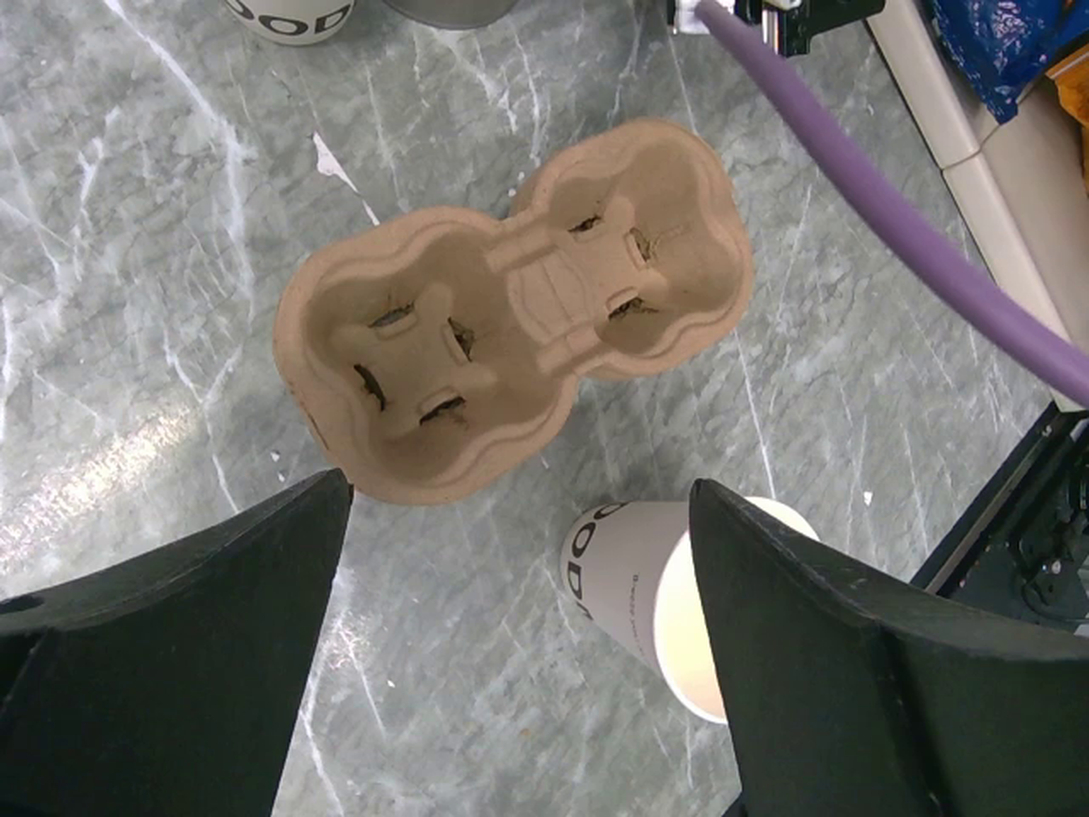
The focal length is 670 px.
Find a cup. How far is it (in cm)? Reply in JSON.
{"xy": [625, 557], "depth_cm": 27.9}
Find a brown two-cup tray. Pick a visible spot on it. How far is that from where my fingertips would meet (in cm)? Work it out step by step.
Where the fingertips would meet: at (515, 492), depth ≈ 14.9 cm
Brown two-cup tray: at (439, 332), depth ≈ 29.6 cm
Forward = object depth − fingertip depth = 29.6 − 14.9 = 14.7 cm
Right of the fingertips ≈ -3.9 cm
Down from the fingertips ≈ -5.3 cm
Total distance = √(forward² + right² + down²) = √(14.7² + (-3.9)² + (-5.3)²) = 16.1 cm
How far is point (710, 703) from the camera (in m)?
0.26
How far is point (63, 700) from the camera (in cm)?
6.3
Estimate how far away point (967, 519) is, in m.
0.49
